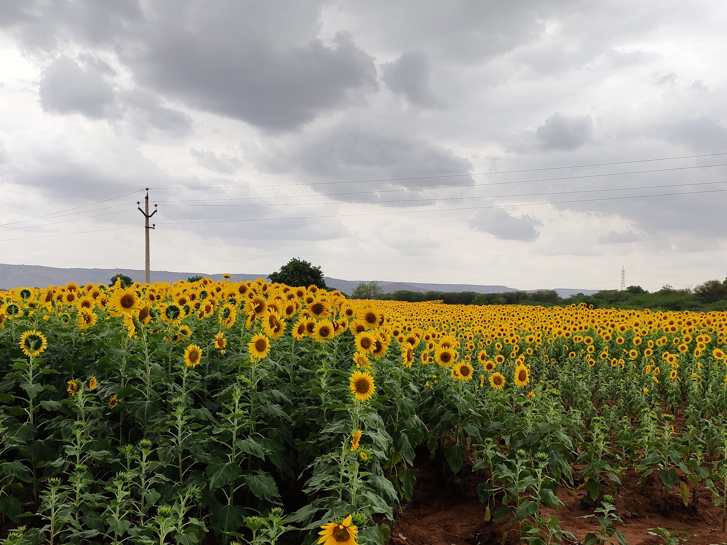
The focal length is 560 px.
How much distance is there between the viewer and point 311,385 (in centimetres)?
500

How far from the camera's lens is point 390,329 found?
7.20m

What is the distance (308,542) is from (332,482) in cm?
44

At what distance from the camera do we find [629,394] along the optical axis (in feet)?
28.6

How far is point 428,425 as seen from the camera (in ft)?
20.2

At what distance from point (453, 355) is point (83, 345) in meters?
4.23

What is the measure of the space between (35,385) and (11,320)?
87.5 inches

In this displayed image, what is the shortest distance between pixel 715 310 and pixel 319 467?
1353 inches

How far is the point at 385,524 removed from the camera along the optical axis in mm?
4767

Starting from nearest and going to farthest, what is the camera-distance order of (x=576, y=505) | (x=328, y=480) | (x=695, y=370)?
(x=328, y=480)
(x=576, y=505)
(x=695, y=370)

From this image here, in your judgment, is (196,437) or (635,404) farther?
(635,404)

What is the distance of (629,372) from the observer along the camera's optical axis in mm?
10567

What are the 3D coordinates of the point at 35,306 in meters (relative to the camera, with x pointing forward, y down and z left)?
(8.02, 0.51, 4.74)

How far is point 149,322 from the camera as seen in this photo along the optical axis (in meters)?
5.85

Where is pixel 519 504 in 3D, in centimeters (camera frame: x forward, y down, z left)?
(452, 193, -129)

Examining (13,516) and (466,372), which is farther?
(466,372)

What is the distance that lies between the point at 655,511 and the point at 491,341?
7.61 m

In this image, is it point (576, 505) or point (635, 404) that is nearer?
point (576, 505)

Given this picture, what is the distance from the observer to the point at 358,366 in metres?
5.05

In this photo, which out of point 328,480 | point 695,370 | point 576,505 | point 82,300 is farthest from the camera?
point 695,370

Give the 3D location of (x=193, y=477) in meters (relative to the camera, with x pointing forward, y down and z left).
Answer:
(4.07, 1.54, 1.27)

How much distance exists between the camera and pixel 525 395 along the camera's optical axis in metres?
6.82

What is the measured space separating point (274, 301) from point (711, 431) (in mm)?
5787
